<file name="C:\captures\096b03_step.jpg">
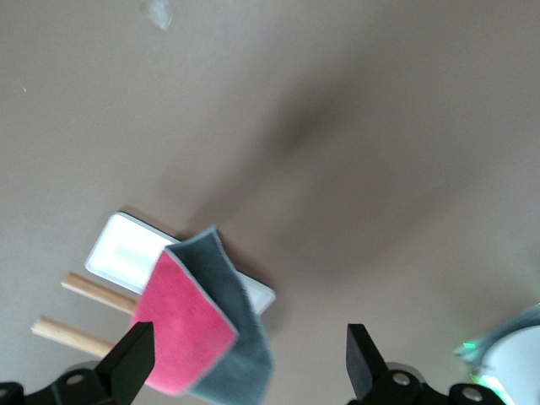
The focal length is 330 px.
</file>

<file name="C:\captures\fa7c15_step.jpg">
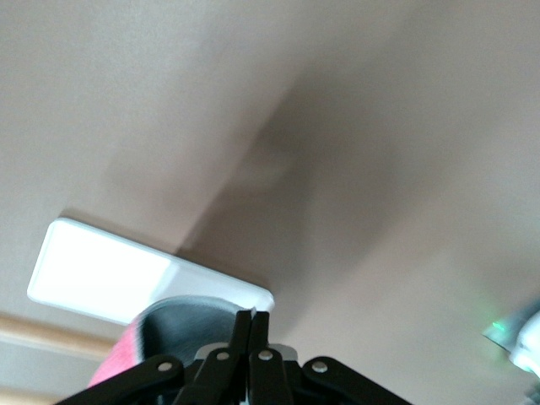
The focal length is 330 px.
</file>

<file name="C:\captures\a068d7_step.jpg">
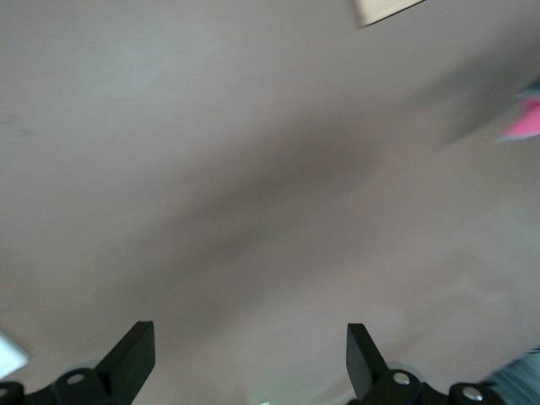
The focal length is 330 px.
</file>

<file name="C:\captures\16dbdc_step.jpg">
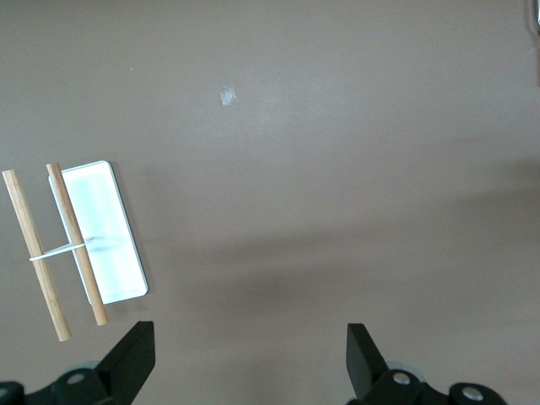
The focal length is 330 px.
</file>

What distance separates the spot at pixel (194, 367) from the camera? 23.5 in
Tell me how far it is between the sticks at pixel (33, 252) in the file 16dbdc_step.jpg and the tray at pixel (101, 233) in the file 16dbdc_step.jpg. 5.2 in
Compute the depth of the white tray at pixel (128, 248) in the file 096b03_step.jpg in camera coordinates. 16.7 in
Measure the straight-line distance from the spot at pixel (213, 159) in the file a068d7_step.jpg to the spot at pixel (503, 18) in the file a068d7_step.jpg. 21.7 in
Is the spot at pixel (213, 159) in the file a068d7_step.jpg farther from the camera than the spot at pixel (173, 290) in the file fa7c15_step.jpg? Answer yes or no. yes
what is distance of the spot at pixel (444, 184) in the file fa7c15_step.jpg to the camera 13.3 in
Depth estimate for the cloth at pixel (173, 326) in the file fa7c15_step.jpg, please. 8.0 in
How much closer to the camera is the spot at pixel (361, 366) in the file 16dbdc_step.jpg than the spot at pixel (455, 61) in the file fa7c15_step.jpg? 6.1 in
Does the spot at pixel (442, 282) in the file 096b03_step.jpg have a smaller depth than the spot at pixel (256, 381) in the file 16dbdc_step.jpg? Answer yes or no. yes
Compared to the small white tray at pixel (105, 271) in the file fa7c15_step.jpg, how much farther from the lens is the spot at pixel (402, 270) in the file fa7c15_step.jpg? 2.2 in
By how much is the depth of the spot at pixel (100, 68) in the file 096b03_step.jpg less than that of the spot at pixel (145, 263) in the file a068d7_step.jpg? 8.2 in
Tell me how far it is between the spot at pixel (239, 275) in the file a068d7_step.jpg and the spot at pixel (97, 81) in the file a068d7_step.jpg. 14.6 in
